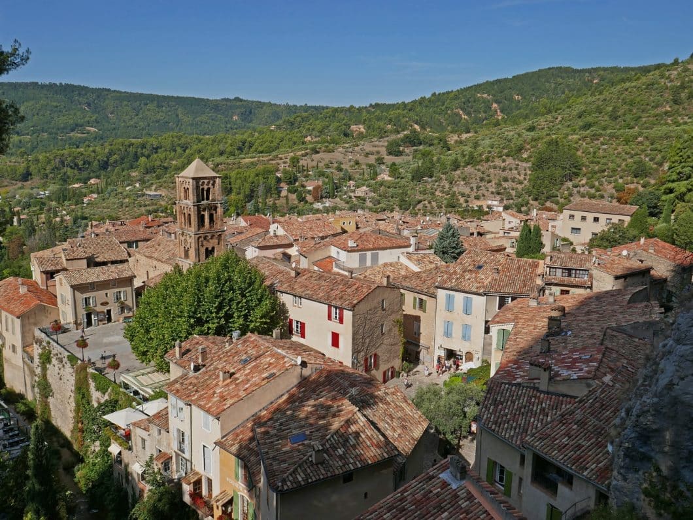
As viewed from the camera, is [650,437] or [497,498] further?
[497,498]

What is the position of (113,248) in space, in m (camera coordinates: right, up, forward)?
(-21.78, 1.10, 54.78)

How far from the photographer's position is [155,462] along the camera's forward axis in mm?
23984

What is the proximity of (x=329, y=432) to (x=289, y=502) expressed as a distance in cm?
250

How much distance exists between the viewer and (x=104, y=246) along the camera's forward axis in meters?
54.4

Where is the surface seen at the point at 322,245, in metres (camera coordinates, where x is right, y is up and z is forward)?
(-2.04, 1.23, 50.09)

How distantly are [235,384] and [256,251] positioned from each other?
34.6 metres

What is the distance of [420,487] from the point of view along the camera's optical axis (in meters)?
12.6

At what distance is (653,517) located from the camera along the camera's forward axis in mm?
8484

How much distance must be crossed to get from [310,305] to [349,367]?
915 cm

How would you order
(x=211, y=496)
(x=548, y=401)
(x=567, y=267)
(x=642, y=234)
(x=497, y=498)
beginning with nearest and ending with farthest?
1. (x=497, y=498)
2. (x=548, y=401)
3. (x=211, y=496)
4. (x=567, y=267)
5. (x=642, y=234)

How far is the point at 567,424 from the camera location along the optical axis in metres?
13.5

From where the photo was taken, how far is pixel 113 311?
154 feet

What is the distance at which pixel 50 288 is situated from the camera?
49.3 meters

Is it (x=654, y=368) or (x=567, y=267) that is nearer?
(x=654, y=368)

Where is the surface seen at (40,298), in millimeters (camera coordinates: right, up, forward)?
(-23856, -3004, 45656)

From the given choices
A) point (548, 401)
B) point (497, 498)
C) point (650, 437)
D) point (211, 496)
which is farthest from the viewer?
point (211, 496)

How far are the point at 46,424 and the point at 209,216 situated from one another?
63.4 feet

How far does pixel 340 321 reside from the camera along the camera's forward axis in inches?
1261

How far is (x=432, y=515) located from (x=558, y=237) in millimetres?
52224

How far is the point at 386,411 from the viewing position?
20797 mm

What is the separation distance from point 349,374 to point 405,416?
11.6 feet

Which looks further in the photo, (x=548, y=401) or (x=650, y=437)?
(x=548, y=401)
